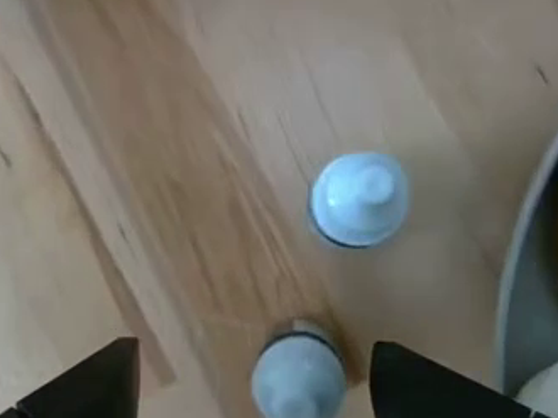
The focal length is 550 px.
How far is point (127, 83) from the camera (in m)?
0.141
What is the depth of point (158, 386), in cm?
14.0
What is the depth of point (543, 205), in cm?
11.0
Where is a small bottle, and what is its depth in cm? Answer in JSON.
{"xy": [300, 378], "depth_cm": 9.5}
